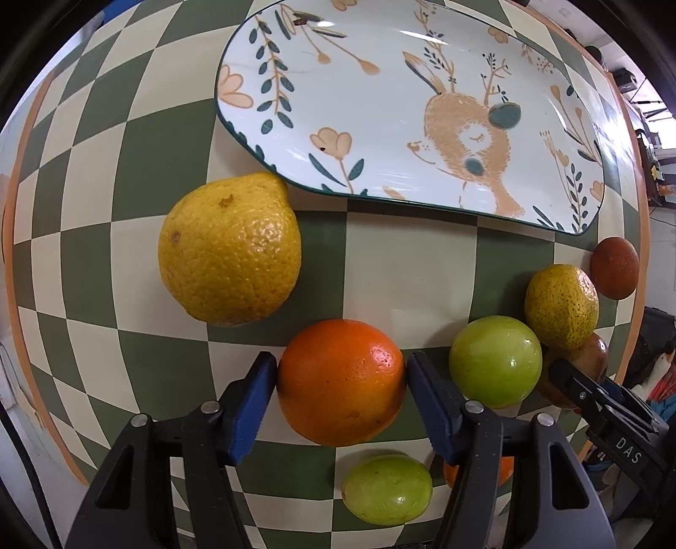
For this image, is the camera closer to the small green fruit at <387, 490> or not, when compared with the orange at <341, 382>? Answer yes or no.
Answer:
no
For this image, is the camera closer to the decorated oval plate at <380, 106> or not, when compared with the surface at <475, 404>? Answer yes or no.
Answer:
no
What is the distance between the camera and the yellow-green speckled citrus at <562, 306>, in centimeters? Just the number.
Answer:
10.6
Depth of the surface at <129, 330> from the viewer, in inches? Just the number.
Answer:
4.8
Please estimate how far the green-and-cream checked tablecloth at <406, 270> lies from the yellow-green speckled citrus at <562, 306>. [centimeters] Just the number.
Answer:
9.6
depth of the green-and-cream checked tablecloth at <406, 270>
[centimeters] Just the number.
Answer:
12.8
